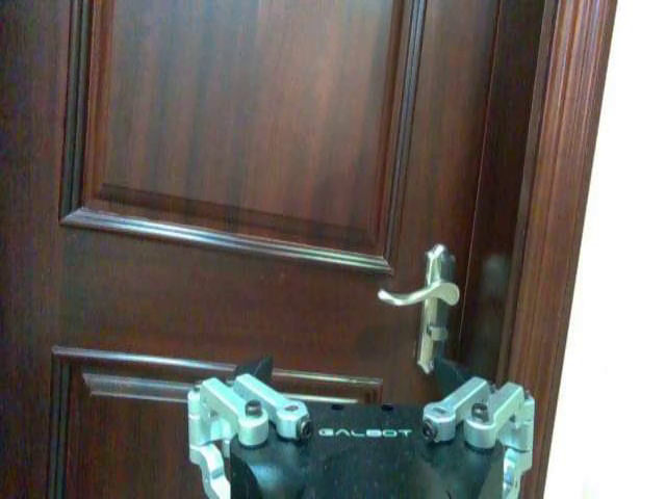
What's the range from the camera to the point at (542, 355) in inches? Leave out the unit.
16.0

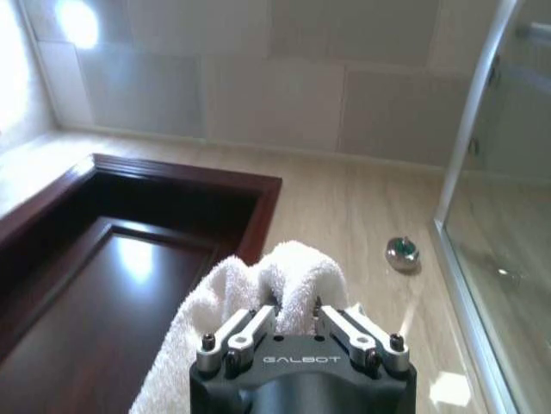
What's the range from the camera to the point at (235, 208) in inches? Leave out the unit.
41.4

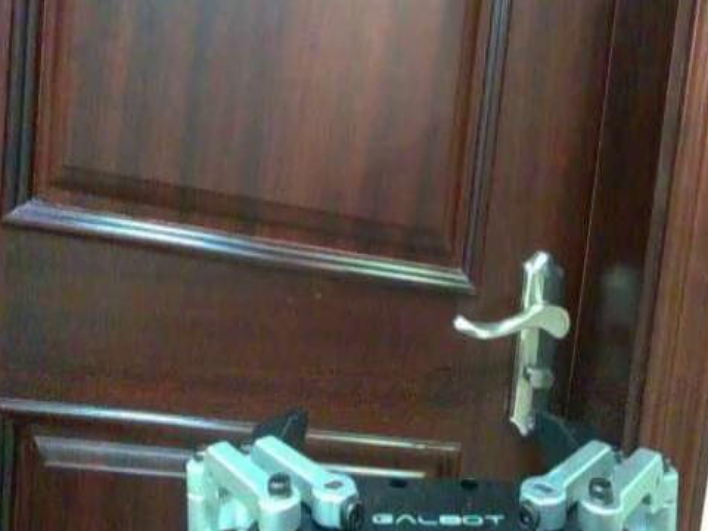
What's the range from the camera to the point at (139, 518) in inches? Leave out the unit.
18.7

